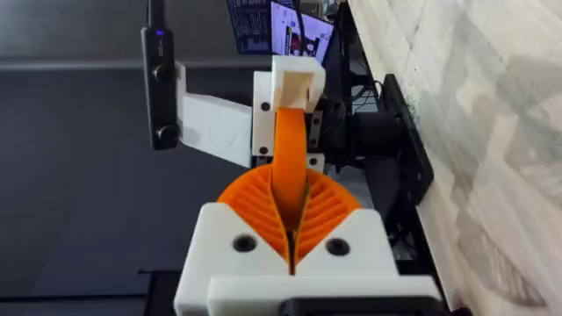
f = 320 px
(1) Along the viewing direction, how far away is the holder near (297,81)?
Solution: 23.8 cm or so.
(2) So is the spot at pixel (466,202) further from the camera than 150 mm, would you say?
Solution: yes
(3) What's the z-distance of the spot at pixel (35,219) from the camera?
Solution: I'd say 305.6 cm.
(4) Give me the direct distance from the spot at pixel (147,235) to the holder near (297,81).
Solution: Somewhere around 314.4 cm.
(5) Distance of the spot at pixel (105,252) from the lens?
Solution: Maybe 286.5 cm.
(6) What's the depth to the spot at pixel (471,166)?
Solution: The camera is 30.6 cm from the spot at pixel (471,166).
